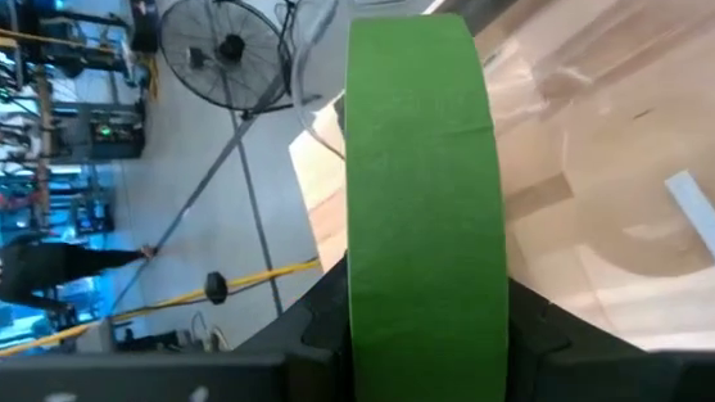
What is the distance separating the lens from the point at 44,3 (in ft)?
12.57

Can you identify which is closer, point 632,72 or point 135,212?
point 632,72

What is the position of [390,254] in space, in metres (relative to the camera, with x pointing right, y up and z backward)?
(0.005, -0.009, -0.067)

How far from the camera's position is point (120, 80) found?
395.5 centimetres

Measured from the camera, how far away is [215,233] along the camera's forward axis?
2.82 meters

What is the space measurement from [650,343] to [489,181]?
0.17 m

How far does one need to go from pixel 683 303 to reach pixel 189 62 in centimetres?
192.4

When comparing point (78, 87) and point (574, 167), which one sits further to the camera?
point (78, 87)

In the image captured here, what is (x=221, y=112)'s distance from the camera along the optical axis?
100.60 inches

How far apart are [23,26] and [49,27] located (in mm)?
231

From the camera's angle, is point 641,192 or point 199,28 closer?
point 641,192

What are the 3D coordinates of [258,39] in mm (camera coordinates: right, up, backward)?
(-440, 723, -1873)

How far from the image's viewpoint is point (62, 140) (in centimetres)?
387.5

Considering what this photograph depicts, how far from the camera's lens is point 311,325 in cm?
6.7

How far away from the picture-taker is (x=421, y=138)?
7.1cm

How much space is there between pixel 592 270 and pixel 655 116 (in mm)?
76

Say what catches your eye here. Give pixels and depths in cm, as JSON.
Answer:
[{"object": "green tape roll", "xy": [425, 158], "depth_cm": 7.0}]

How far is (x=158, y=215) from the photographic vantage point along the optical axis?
388.8 centimetres
